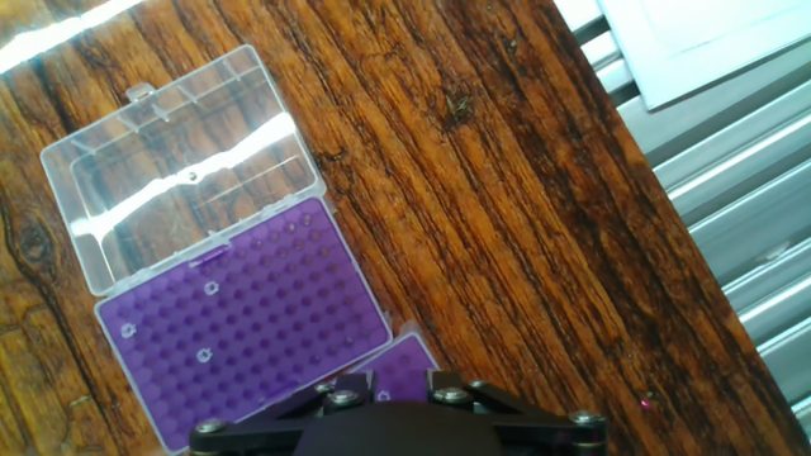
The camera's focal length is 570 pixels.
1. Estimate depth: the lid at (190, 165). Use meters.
0.320 m.
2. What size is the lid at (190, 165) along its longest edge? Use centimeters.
13.5 cm.
